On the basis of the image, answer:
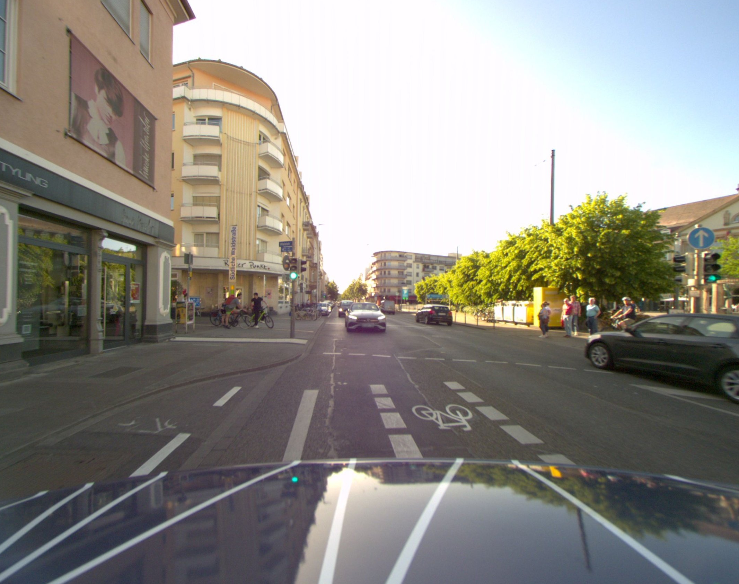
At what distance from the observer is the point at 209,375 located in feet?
20.4

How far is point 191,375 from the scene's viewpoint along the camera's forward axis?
6220 millimetres

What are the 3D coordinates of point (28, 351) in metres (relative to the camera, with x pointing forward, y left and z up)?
(5.62, 6.78, -1.15)

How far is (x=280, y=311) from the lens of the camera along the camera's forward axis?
2956 centimetres

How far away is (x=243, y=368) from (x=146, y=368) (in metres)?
2.04

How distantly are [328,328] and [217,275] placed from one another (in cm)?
1399

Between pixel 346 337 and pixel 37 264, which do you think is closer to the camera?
pixel 37 264

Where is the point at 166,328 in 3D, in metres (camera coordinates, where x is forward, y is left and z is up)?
(9.66, 6.81, -1.17)

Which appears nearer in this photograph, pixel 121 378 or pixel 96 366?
pixel 121 378

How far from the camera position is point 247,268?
2329 cm

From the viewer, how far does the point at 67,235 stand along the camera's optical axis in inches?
258

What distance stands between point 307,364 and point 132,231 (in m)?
5.91

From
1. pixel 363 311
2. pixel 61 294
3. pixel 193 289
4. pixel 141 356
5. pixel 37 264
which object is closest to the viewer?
pixel 37 264

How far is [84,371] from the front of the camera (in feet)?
19.6

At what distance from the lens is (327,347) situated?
35.3 ft

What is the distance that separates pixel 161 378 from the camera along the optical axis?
5.89 metres

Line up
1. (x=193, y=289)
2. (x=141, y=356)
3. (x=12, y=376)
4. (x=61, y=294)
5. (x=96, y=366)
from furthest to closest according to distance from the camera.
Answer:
(x=193, y=289) → (x=61, y=294) → (x=141, y=356) → (x=96, y=366) → (x=12, y=376)

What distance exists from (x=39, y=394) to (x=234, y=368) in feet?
10.4

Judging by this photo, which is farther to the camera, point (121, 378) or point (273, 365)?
point (273, 365)

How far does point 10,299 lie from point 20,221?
5.08ft

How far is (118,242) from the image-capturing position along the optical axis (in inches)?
315

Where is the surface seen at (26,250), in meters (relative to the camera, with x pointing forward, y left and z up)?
(5.48, 6.58, 0.79)

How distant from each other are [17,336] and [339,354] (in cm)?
692
